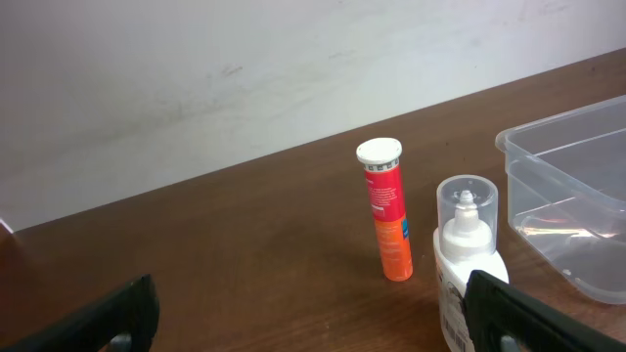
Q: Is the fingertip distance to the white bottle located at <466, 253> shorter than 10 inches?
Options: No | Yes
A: Yes
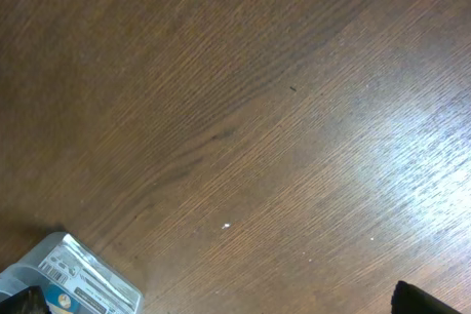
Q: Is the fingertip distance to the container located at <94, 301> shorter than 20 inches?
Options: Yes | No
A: Yes
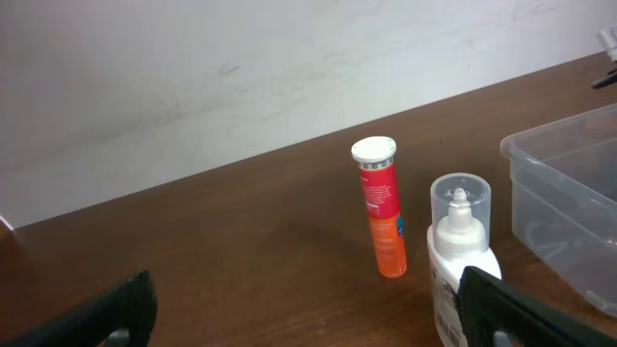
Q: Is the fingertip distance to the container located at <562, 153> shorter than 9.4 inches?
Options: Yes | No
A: No
